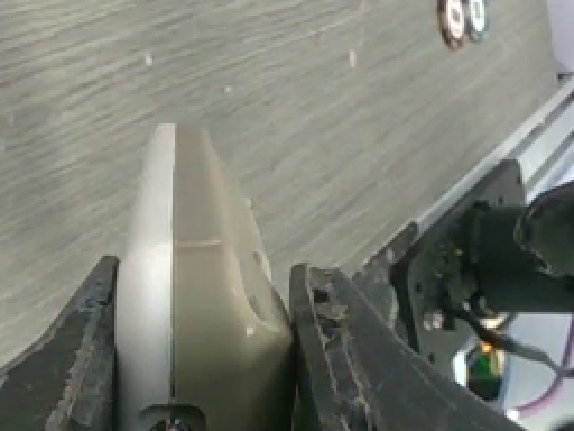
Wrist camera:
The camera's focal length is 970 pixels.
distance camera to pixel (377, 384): 0.100 m.
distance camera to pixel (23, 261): 0.286 m.
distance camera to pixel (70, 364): 0.106 m.
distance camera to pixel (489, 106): 0.645 m.
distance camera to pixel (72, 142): 0.305 m.
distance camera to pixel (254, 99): 0.397 m.
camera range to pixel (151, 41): 0.340 m.
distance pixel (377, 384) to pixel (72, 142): 0.223 m.
